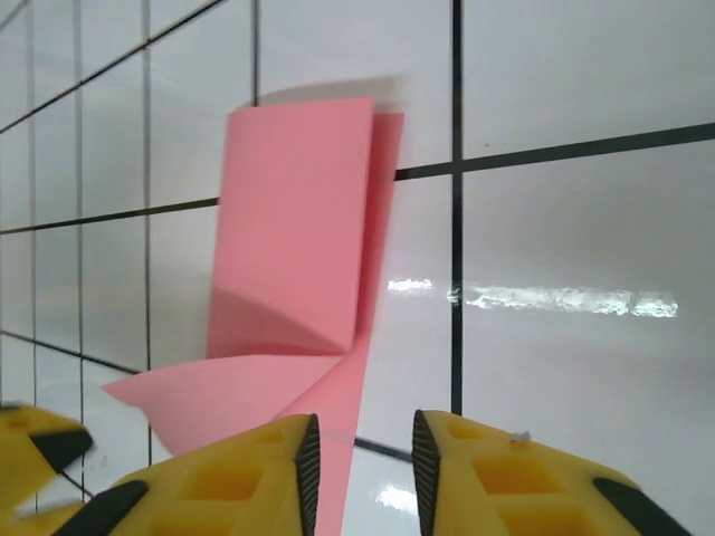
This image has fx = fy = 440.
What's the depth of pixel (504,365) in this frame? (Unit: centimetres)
13.5 cm
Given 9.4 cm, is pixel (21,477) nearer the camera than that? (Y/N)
N
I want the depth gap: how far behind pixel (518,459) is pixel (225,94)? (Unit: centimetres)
14.7 cm
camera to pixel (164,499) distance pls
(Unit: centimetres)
5.9 cm
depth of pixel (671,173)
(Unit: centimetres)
10.9 cm
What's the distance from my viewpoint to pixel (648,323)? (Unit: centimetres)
11.2 cm
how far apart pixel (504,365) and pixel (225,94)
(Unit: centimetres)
17.9 cm
